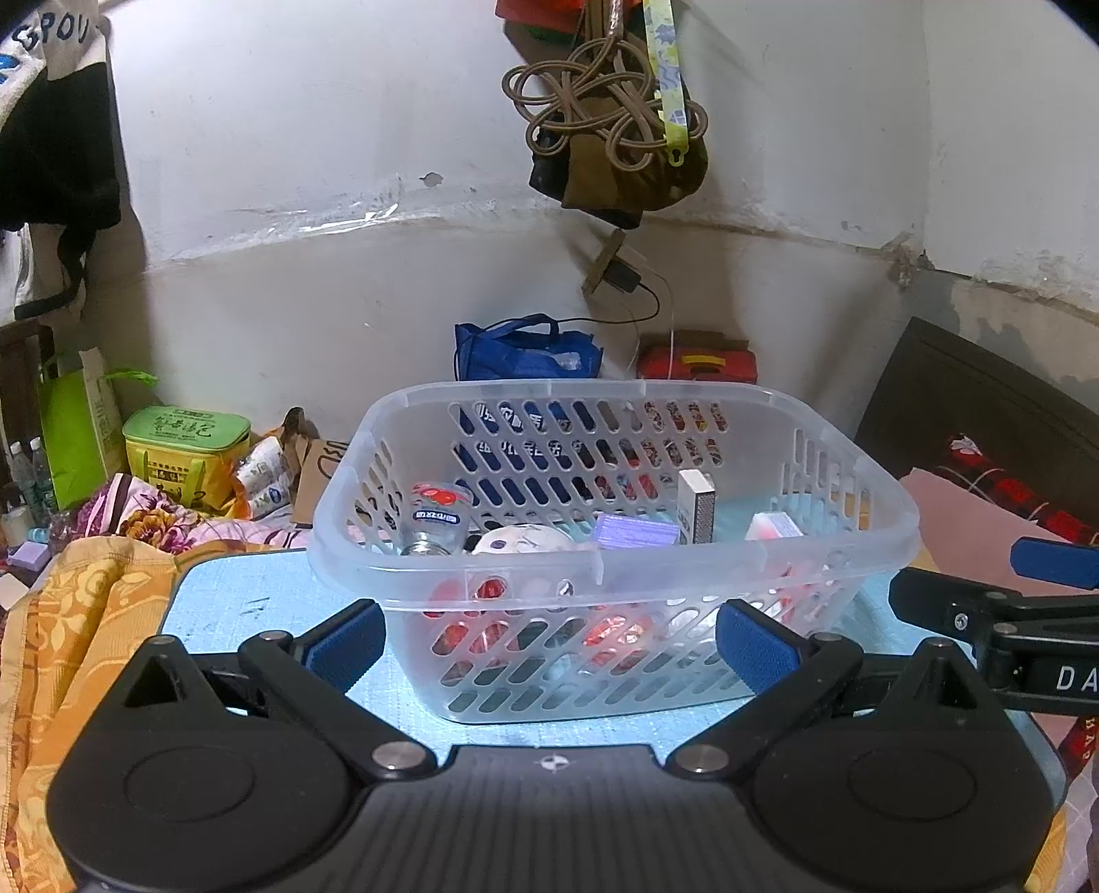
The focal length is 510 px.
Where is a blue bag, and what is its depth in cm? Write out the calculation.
Location: (501, 352)
Edges: (457, 348), (595, 345)
Size in the image = sqrt((595 - 457)**2 + (348 - 345)**2) = 138 px
Physical size ~ 25.5 cm
Distance = focal length * physical size / size in the image = 510 * 25.5 / 138 = 94.2 cm
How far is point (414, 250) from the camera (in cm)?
84.7
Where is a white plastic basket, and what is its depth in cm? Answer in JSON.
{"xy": [601, 630], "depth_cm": 20.4}
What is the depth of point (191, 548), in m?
0.657
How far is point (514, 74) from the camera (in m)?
0.576
